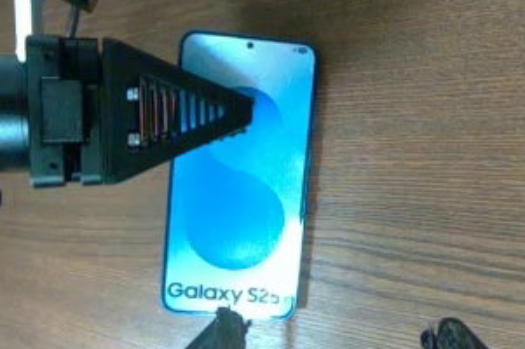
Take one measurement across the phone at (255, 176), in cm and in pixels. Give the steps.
Actual size ≈ 7.6 cm
Opposite edges: (172, 170), (306, 181)
Apparent size = √((306 - 172)² + (181 - 170)²) = 134 px
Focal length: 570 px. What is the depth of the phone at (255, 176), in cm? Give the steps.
Distance = focal length · actual size / apparent size = 570 · 7.6 / 134 = 32.3 cm
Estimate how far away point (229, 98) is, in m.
0.289
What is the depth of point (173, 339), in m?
0.394
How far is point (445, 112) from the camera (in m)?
0.275
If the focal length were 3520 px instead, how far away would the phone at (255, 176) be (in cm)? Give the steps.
Distance = focal length · actual size / apparent size = 3520 · 7.6 / 134 = 199.6 cm
